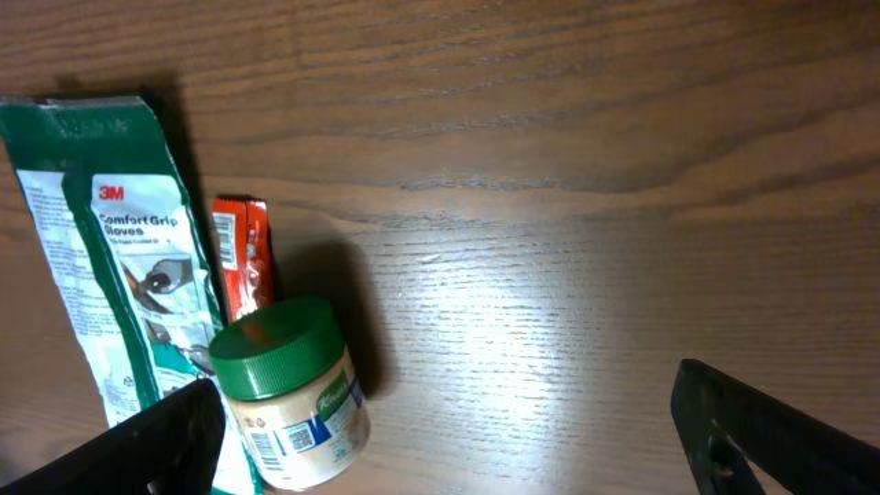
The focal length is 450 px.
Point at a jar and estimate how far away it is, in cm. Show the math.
Pixel: (279, 352)
Opposite edges: (237, 417), (353, 371)
Apparent size = sqrt((353 - 237)**2 + (417 - 371)**2) = 125 px
Actual size ~ 6.0 cm
Distance from the camera = focal length * actual size / apparent size = 450 * 6.0 / 125 = 21.6 cm
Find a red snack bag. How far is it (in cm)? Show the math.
Pixel: (239, 213)
Opposite edges: (221, 260), (270, 252)
Apparent size = sqrt((270 - 221)**2 + (260 - 252)**2) = 50 px
Actual size ~ 3.0 cm
Distance from the camera = focal length * actual size / apparent size = 450 * 3.0 / 50 = 27.0 cm
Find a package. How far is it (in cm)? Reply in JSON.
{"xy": [92, 164], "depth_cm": 25.5}
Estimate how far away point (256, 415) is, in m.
0.21
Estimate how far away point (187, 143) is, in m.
0.25
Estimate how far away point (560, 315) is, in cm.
22.7
